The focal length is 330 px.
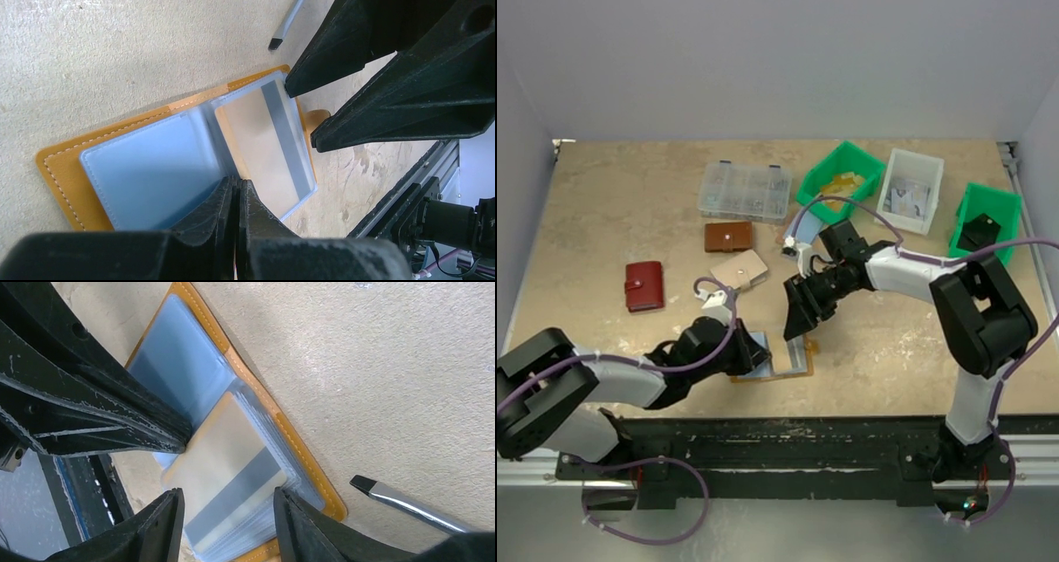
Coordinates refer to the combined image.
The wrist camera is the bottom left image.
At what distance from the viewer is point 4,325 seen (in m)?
0.13

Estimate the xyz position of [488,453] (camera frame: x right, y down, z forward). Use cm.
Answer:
(8.3, 1.1, 11.5)

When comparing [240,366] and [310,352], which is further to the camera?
[240,366]

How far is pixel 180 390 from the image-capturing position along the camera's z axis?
0.19 meters

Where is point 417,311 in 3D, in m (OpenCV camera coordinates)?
(0.062, -0.040, 0.122)

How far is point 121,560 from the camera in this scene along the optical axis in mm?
73

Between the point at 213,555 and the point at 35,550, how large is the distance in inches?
15.12

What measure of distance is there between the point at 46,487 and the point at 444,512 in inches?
15.83

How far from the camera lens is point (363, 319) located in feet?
0.44

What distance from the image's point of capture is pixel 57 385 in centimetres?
14.3

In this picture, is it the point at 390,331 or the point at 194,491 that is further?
the point at 194,491

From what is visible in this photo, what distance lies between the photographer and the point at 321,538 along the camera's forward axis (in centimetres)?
8.7

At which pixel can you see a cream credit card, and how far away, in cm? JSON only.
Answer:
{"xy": [228, 470], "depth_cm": 17.3}

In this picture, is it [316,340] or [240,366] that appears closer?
[316,340]

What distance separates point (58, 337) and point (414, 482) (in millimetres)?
165

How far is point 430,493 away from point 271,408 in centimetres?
7.8

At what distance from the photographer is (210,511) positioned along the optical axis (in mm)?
184

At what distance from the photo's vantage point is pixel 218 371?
17.5 cm
